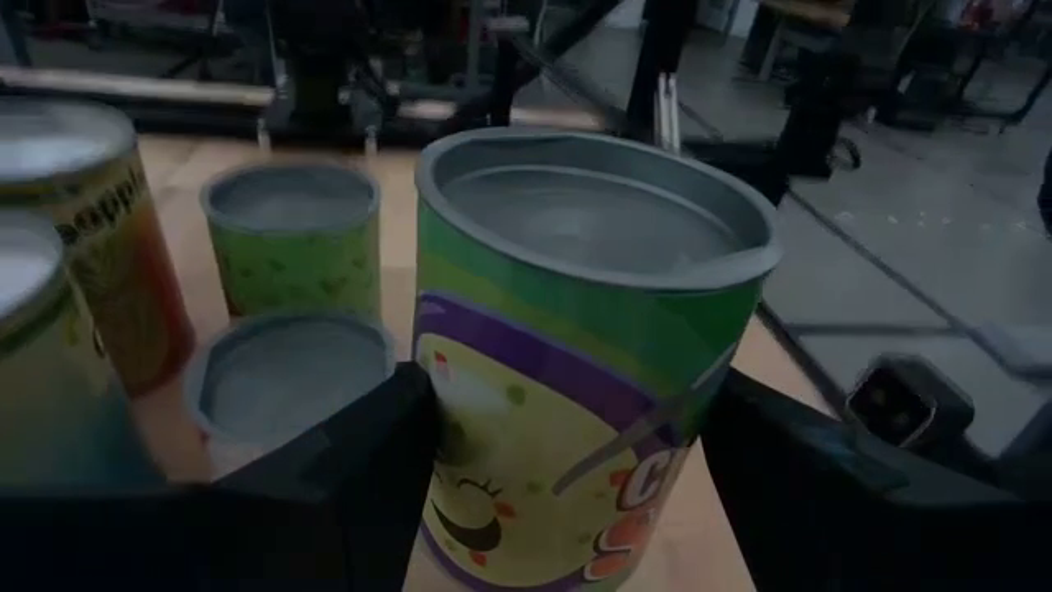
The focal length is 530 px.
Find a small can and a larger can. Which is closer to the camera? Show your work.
Small can: at (71, 165), depth ≈ 17.2 cm
Larger can: at (600, 254), depth ≈ 11.5 cm
Compare the depths: 11.5 < 17.2
Closer to the camera: larger can
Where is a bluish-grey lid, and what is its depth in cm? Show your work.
Position in the image: (283, 370)
Edge pixels: (197, 420), (365, 322)
Apparent size = √((365 − 197)² + (420 − 322)²) = 194 px
Actual size ≈ 6.0 cm
Distance from the camera = focal length × actual size ÷ apparent size = 530 × 6.0 ÷ 194 = 16.4 cm
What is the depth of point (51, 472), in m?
0.14
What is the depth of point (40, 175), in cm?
16.6
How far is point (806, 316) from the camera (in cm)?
173.6
